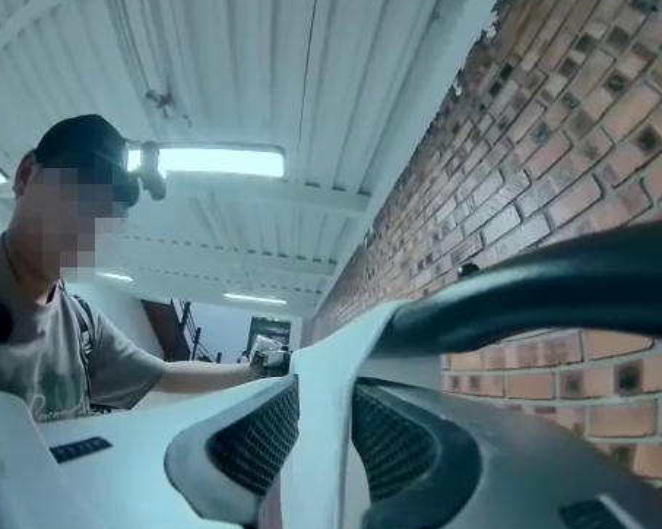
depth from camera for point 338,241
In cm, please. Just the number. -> 268.1
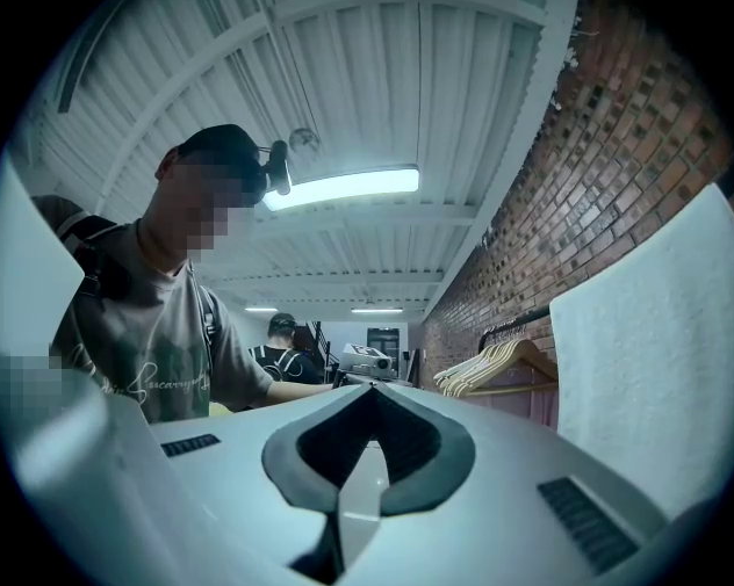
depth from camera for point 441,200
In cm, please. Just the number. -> 156.9
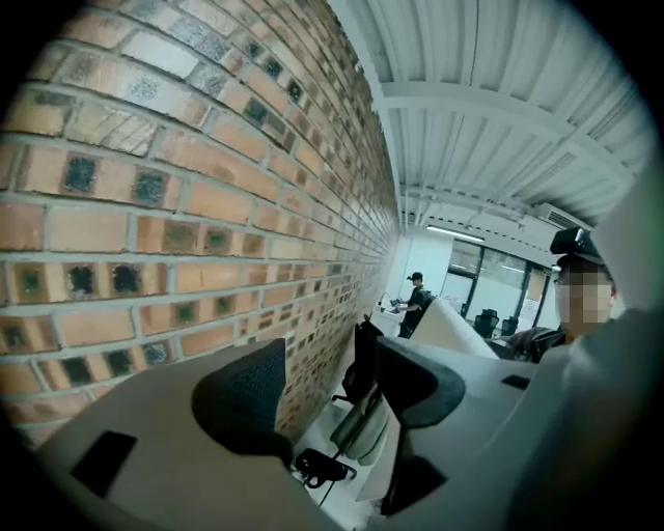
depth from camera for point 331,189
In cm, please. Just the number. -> 48.6
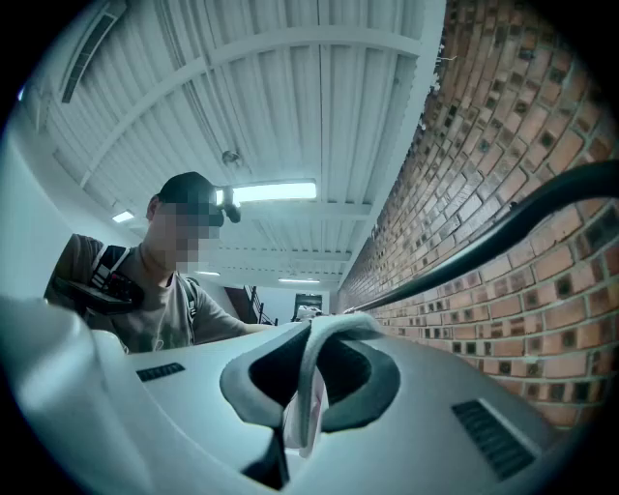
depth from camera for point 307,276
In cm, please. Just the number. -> 447.9
